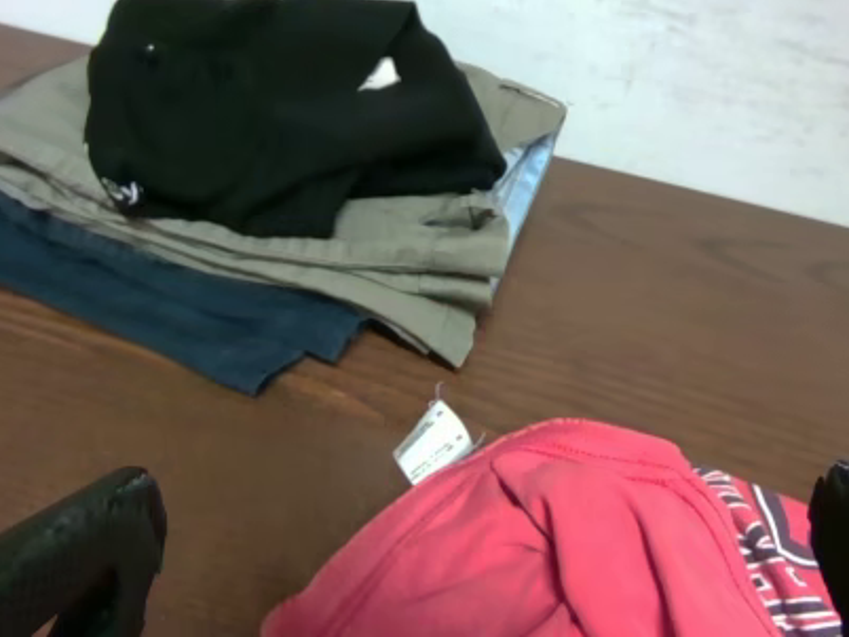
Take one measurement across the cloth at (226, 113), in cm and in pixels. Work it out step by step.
Real size ≈ 19.8 cm
Edge pixels: (89, 112), (482, 117)
Size in pixels = sqrt((482 - 89)^2 + (117 - 112)^2) = 393 px
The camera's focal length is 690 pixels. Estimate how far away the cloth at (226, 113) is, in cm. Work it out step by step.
Distance = focal length * real size / size in pixels = 690 * 19.8 / 393 = 34.8 cm
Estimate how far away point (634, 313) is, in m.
0.437
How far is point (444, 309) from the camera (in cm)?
34.6
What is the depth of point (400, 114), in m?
0.365
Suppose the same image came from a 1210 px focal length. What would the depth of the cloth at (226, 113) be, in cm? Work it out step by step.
Distance = focal length * real size / size in pixels = 1210 * 19.8 / 393 = 61.0 cm
